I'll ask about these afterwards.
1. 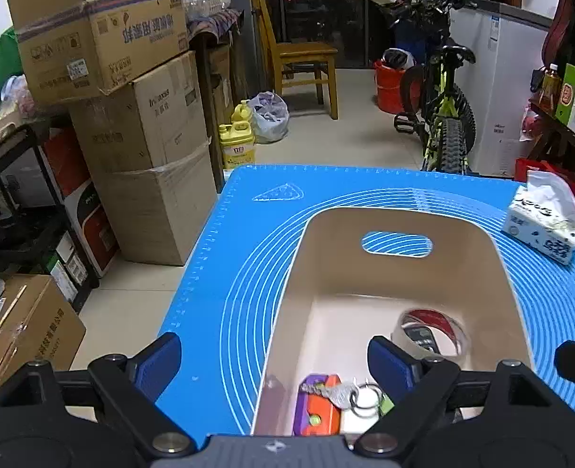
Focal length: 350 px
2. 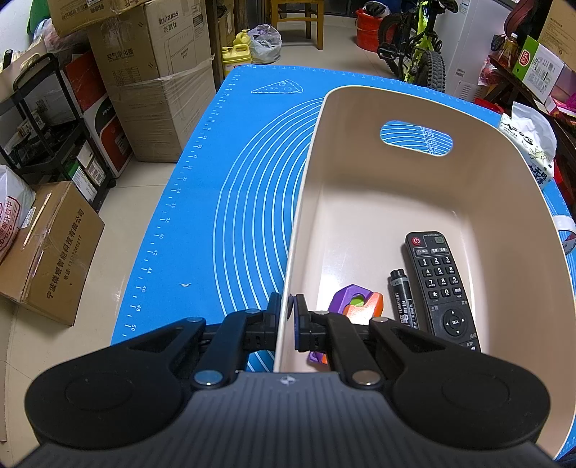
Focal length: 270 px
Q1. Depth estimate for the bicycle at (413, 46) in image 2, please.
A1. The camera is 0.731 meters from the bicycle at (413, 46) in image 2.

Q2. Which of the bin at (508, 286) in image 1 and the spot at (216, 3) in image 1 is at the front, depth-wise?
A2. It's the bin at (508, 286) in image 1.

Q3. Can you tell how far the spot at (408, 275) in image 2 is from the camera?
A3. About 0.239 meters from the camera.

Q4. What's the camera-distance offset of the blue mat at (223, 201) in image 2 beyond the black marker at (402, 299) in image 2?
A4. 0.064 meters farther.

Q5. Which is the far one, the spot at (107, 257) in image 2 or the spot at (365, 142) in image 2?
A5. The farther one is the spot at (107, 257) in image 2.

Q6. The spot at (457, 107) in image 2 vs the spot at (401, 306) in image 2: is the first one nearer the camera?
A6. no

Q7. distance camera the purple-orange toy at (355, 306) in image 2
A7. Depth: 0.203 meters.

